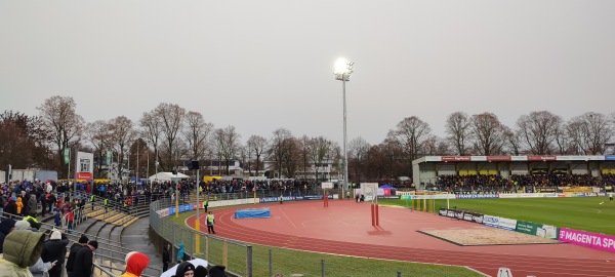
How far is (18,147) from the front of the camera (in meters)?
44.6

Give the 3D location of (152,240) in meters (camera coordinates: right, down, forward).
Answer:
(-9.93, 6.52, 25.70)

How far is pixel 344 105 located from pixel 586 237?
37.6 m

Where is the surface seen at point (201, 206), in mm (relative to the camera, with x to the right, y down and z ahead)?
(-12706, 8164, 48125)

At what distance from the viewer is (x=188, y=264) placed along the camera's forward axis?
4941 millimetres

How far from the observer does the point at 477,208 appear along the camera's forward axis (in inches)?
1779

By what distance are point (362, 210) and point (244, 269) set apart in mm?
32929

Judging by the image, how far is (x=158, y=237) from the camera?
23156mm

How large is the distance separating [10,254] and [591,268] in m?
21.5

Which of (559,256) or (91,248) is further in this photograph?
(559,256)

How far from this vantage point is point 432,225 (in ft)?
109

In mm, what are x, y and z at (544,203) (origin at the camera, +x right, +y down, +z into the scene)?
(29877, 8195, 50594)

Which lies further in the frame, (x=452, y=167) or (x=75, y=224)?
(x=452, y=167)

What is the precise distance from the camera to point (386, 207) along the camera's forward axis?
165 ft

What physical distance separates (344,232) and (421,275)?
14.2 meters

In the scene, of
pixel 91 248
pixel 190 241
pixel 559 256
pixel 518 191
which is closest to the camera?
pixel 91 248

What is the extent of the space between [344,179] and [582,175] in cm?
5020

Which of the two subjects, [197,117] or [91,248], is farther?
[197,117]

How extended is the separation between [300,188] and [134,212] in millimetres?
30776

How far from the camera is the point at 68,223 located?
20.3m

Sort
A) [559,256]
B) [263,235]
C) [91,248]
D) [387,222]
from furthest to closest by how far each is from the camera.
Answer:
1. [387,222]
2. [263,235]
3. [559,256]
4. [91,248]

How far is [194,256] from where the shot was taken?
14.7 metres

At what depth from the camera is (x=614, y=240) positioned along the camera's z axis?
21.7 m
